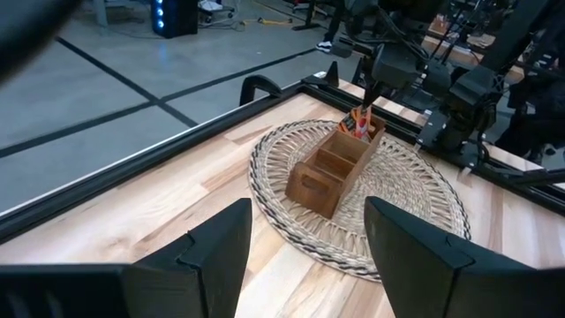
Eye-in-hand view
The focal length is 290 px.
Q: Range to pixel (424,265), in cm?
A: I'd say 6.9 cm.
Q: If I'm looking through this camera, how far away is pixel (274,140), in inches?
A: 21.4 in or so.
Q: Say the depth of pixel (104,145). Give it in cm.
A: Pixel (104,145) sits about 163.9 cm away.
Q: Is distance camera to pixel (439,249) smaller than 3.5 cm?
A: No.
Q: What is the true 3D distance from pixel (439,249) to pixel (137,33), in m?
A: 3.728 m
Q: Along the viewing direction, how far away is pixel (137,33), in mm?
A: It's 3095 mm away.
